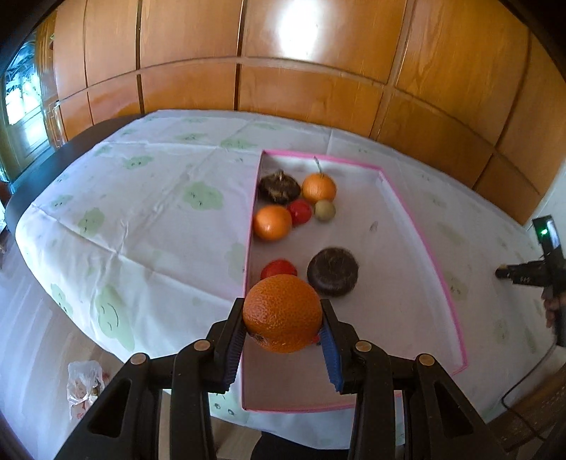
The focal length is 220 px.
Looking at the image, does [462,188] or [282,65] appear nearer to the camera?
[282,65]

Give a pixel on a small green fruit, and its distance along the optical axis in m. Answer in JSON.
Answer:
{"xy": [324, 210], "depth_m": 0.225}

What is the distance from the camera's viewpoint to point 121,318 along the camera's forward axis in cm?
14.4

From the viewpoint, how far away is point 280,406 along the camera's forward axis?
11.9cm

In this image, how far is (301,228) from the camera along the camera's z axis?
22.7 cm

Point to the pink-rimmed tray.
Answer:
(421, 234)

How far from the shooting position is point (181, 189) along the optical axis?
25.4 centimetres

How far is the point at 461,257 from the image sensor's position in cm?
24.9

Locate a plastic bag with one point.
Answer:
[83,386]

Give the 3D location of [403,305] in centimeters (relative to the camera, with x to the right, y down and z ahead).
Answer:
(11.7, 5.6, 18.0)

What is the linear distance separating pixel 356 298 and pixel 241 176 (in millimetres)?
212

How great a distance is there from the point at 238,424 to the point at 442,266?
0.960 ft

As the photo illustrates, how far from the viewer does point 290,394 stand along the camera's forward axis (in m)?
0.125

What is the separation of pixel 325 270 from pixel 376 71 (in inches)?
19.64

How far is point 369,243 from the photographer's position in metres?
0.226

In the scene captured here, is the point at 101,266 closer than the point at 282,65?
Yes

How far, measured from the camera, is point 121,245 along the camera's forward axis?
187 millimetres

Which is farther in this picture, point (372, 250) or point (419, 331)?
point (372, 250)

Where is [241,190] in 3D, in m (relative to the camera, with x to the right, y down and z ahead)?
(-0.050, -0.069, 0.262)

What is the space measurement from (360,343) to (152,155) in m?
0.404
